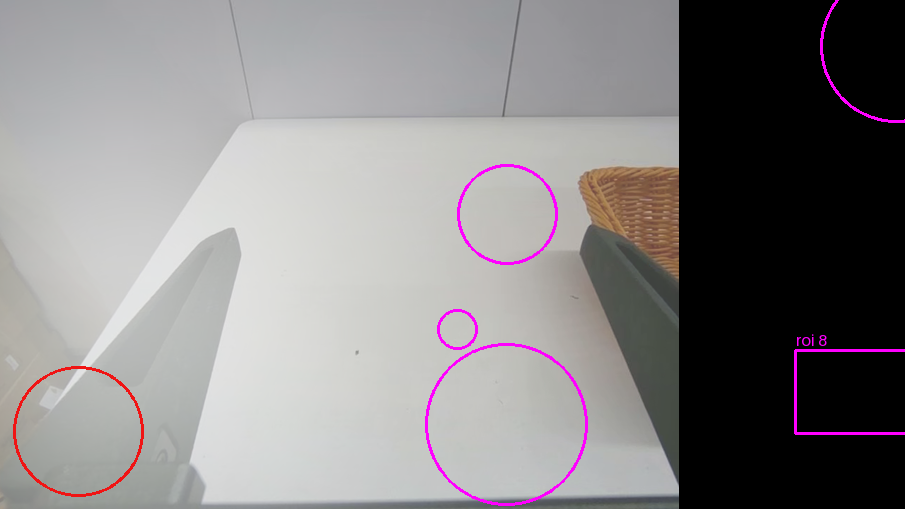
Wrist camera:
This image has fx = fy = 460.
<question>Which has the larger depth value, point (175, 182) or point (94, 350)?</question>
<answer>That's point (175, 182).</answer>
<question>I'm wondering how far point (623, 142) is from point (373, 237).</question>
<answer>approx 413 millimetres</answer>
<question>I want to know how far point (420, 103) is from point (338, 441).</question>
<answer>Approximately 546 millimetres.</answer>
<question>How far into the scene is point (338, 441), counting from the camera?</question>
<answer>Close to 306 millimetres.</answer>
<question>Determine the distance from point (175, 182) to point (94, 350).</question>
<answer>They're about 503 millimetres apart.</answer>
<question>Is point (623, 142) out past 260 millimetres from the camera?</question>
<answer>Yes.</answer>
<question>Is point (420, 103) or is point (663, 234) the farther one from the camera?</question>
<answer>That's point (420, 103).</answer>
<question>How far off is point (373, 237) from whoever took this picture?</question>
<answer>Around 481 millimetres.</answer>
